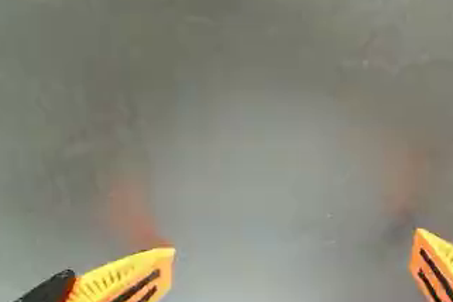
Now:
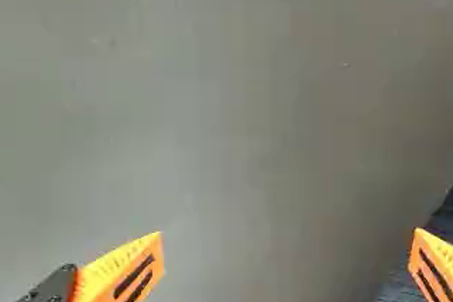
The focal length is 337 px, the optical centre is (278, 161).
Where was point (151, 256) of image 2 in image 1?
moved
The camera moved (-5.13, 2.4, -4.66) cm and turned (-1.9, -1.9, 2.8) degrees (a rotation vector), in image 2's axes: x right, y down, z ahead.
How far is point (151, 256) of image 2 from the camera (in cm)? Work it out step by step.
Match in image 1: it moved, so can't triangulate
Depth by eye ≈ 16.3 cm
